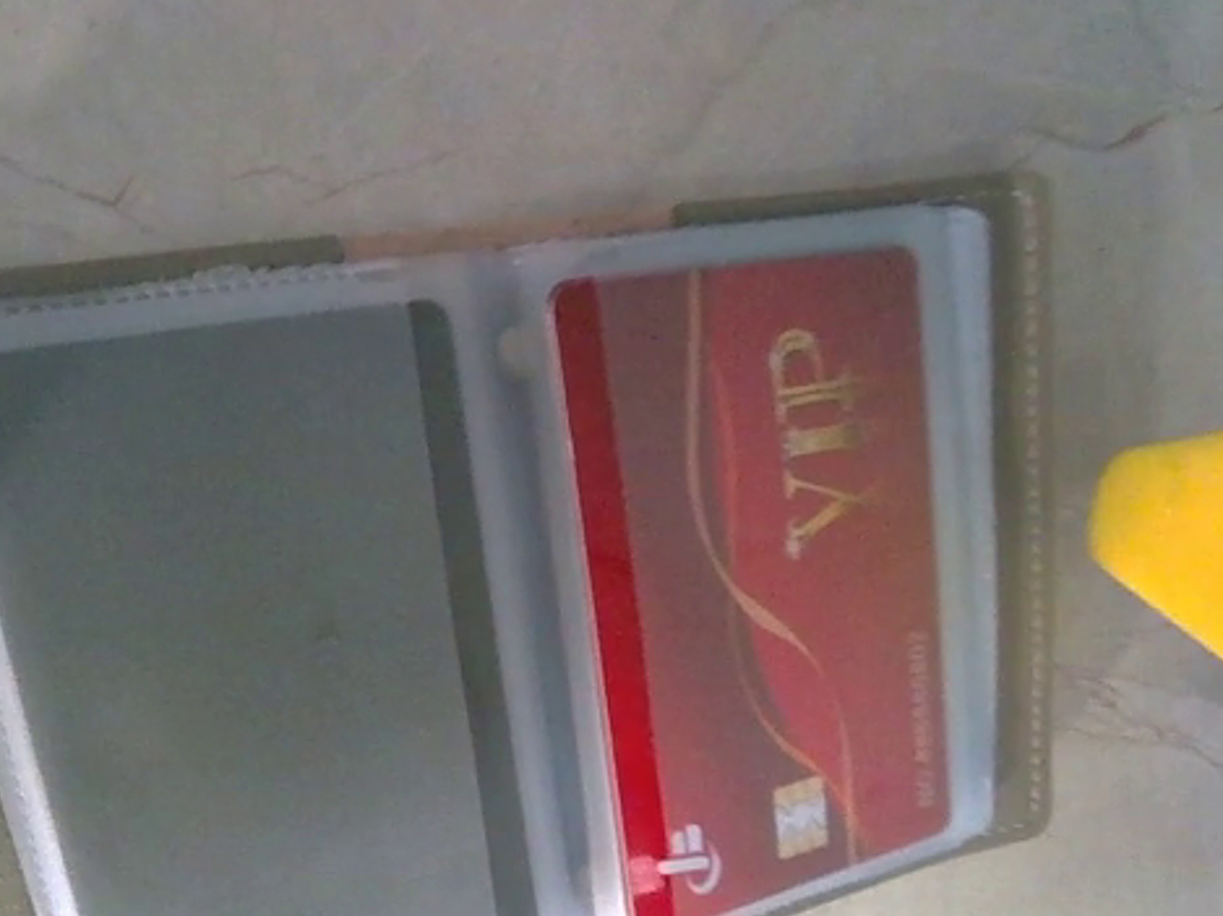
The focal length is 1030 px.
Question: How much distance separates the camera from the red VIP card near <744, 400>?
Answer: Roughly 131 millimeters from the viewpoint.

